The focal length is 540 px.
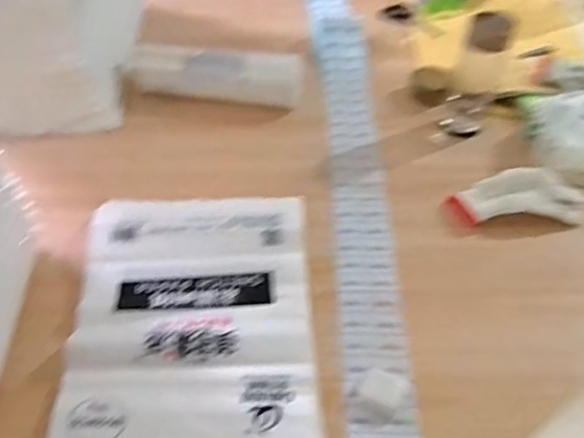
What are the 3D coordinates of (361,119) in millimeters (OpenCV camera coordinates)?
(118, -171, 964)

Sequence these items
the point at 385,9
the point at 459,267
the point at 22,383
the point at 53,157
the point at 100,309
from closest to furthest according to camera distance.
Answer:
the point at 22,383 < the point at 100,309 < the point at 459,267 < the point at 53,157 < the point at 385,9

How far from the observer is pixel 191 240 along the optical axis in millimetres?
740

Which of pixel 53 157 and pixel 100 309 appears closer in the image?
pixel 100 309

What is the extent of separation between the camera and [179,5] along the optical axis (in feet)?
3.982

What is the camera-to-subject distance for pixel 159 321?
25.82 inches

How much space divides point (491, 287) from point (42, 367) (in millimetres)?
578

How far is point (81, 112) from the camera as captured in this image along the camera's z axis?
92.5 centimetres

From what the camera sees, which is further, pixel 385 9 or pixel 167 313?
pixel 385 9

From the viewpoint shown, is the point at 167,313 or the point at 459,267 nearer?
the point at 167,313

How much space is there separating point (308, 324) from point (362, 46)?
629 mm

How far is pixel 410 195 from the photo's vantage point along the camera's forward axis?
2.773ft

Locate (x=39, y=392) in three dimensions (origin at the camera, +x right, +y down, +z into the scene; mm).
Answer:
(-298, 205, 604)

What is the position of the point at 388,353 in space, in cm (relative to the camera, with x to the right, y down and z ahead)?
(11.5, 16.2, 64.9)

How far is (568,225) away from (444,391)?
32.9 centimetres

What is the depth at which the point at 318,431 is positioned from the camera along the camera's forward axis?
1.886ft

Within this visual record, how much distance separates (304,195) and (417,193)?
0.171 m

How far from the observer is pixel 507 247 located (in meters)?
0.772

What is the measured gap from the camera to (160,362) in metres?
0.619

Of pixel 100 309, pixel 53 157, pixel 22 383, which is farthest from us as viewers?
pixel 53 157

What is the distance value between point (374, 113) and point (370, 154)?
0.375 feet

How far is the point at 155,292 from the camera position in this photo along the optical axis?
27.16 inches

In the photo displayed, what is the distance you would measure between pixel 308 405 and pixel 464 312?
24.1cm
